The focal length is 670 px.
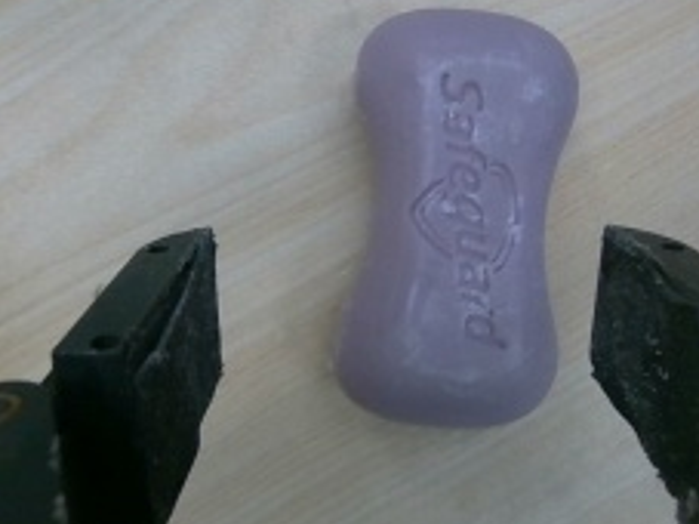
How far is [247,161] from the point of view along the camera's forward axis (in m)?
0.171

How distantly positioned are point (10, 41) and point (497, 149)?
0.123 m

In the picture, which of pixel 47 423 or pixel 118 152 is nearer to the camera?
pixel 47 423

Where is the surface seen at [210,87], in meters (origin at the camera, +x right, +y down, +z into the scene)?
(-0.036, -0.045, 0.170)

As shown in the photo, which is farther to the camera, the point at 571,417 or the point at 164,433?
the point at 571,417

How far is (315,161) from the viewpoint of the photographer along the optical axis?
17.3cm

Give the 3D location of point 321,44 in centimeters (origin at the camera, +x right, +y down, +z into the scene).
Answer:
(-0.7, -5.7, 17.3)

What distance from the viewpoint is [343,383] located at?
0.156 m

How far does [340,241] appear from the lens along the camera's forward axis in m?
0.175

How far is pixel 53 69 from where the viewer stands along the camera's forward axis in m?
0.165

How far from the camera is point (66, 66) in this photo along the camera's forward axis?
0.166 metres

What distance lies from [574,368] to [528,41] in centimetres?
8.9

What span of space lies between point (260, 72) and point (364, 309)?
0.069 metres

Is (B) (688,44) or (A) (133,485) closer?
(A) (133,485)

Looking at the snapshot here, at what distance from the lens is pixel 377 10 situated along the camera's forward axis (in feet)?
0.574

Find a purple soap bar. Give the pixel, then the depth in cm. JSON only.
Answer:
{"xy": [457, 217], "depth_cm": 14.3}

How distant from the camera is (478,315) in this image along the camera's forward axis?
144mm
